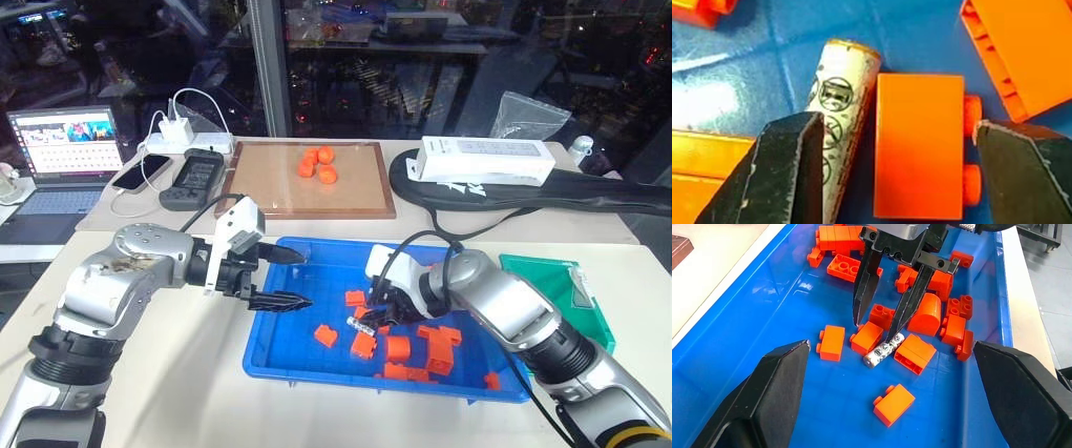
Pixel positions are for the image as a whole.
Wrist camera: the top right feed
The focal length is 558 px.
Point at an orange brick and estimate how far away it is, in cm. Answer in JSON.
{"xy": [922, 144], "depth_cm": 11.4}
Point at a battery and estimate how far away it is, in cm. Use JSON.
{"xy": [840, 109], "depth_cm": 11.6}
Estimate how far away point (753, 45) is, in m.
0.132
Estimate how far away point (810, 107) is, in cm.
11.9
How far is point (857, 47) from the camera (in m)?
0.119
